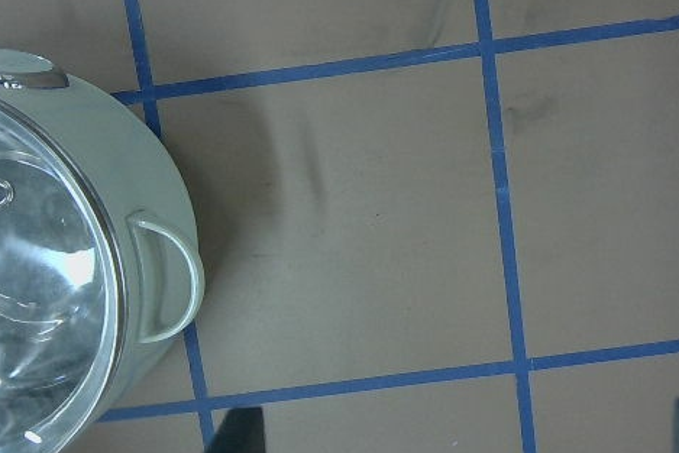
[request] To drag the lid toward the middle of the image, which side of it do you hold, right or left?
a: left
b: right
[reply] b
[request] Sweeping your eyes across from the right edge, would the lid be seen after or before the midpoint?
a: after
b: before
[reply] a
